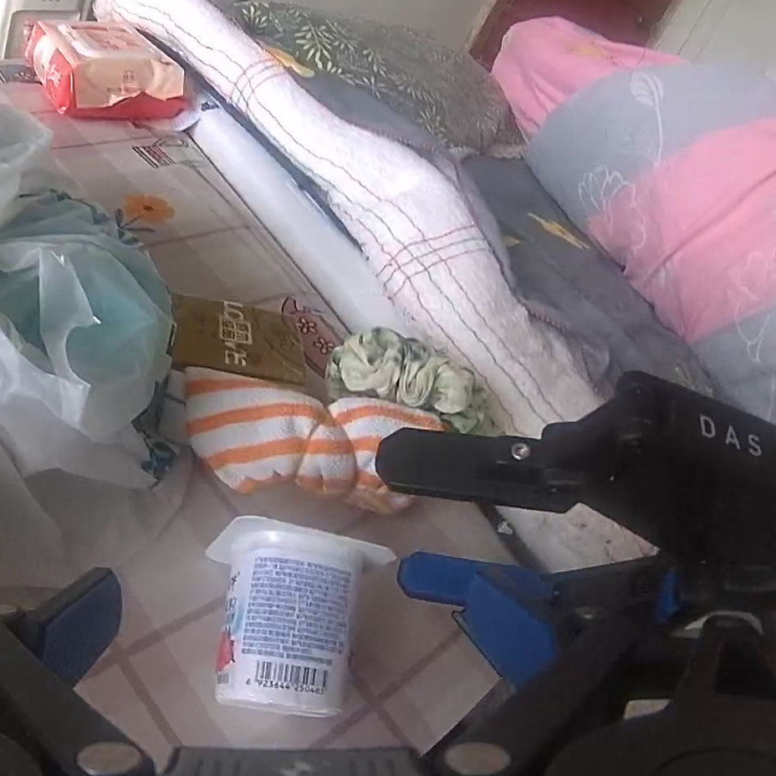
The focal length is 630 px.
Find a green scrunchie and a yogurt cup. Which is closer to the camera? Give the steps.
Green scrunchie: pixel (396, 366), depth ≈ 29.6 cm
Yogurt cup: pixel (285, 618), depth ≈ 20.9 cm
Compare the depths: 20.9 < 29.6
Closer: yogurt cup
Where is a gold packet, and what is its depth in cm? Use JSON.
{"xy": [242, 342], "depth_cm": 30.9}
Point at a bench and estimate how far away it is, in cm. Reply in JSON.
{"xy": [204, 238], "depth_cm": 40.8}
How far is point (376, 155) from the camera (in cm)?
44.1
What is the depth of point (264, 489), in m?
0.293
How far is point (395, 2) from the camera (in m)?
2.210
